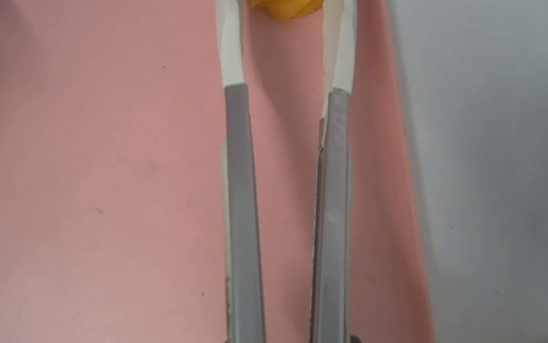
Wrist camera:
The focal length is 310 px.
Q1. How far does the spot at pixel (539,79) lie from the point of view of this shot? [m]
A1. Approximately 0.162 m.

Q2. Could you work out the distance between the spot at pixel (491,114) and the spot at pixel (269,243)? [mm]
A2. It comes to 125 mm.

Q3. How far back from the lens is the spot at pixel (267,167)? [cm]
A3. I'd estimate 13.3 cm.

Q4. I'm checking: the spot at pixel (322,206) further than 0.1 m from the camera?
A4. no

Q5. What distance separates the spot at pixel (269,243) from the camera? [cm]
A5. About 12.8 cm.

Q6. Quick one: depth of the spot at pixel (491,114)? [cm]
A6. It's about 15.5 cm away.

